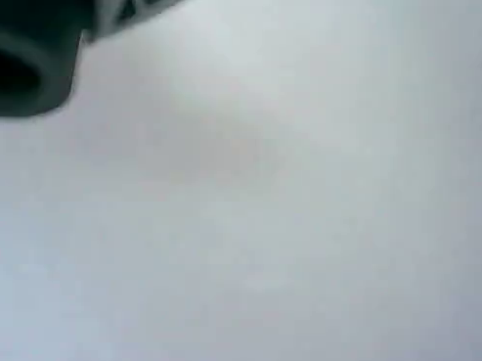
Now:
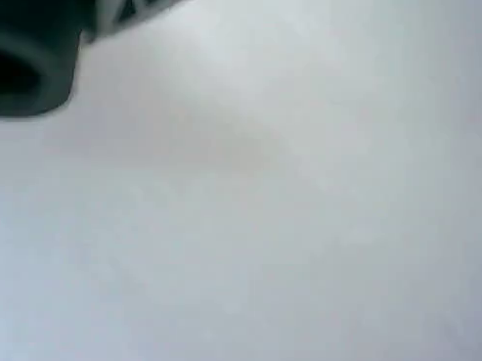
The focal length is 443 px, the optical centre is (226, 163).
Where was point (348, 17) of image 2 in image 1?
[403, 9]
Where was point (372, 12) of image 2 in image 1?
[427, 6]
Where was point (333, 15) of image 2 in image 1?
[388, 6]
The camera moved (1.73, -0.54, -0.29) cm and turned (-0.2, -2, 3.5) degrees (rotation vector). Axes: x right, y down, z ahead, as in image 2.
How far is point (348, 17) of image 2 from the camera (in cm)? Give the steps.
Same point in image 1: (403, 9)
Lens distortion: small
Corrected for the turn = (403, 9) rotated by (0.2, 2, -3.5) degrees = (411, -6)
Disparity in x = 411 - 348 = 63 px
Pixels from centre = 411 - 226 = 185 px
Depth = (focal length * move right - pixels from centre * move ahead) / disparity = (443 * 1.73 - 185 * (-0.29)) / 63 = (766.39 - (-53.65)) / 63 = 820.04 / 63 = 13.0 cm
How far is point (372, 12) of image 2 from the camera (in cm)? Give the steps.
Same point in image 1: (427, 6)
Lens distortion: small
Corrected for the turn = (427, 6) rotated by (0.2, 2, -3.5) degrees = (436, -11)
Disparity in x = 436 - 372 = 64 px
Pixels from centre = 436 - 226 = 210 px
Depth = (focal length * move right - pixels from centre * move ahead) / disparity = (443 * 1.73 - 210 * (-0.29)) / 64 = (766.39 - (-60.9)) / 64 = 827.29 / 64 = 12.9 cm
